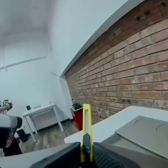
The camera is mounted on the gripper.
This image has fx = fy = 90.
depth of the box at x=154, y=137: 8.5in
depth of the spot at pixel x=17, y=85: 83.1in
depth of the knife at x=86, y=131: 4.2in
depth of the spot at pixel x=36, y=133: 83.5in
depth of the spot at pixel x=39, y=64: 93.0in
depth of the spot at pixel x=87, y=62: 47.6in
